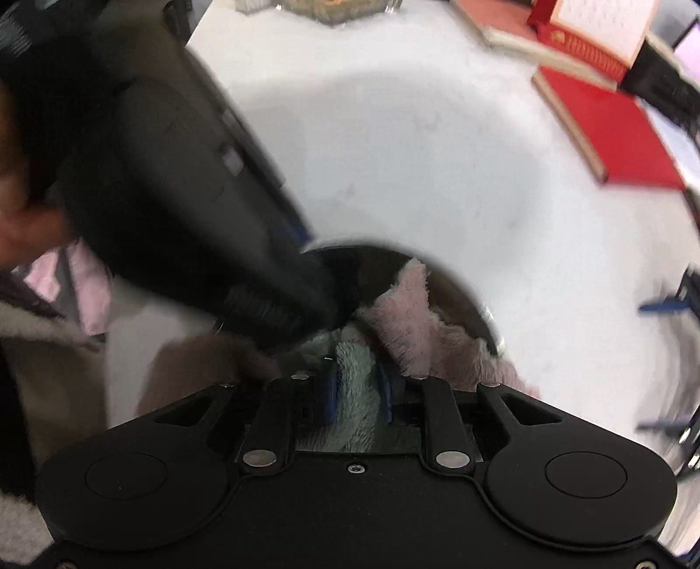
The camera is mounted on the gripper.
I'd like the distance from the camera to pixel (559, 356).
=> roughly 222 mm
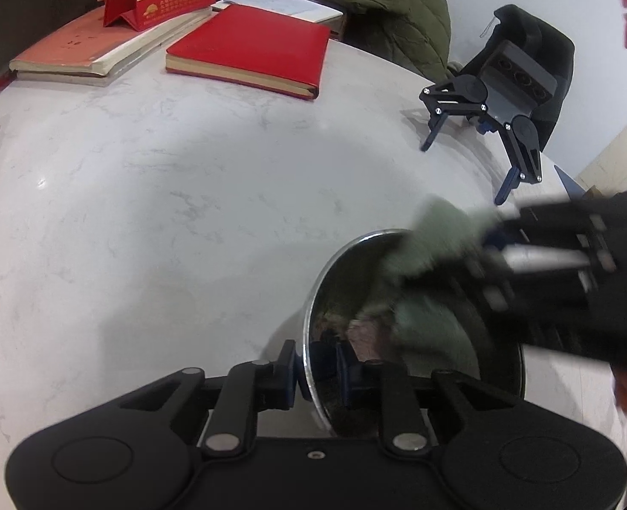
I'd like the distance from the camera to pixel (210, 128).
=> roughly 252 mm
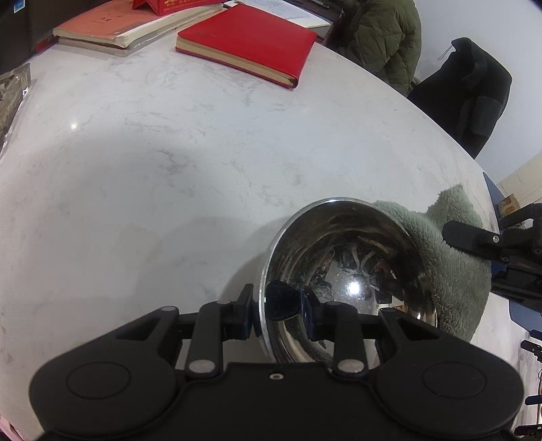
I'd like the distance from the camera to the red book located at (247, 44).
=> roughly 272 mm
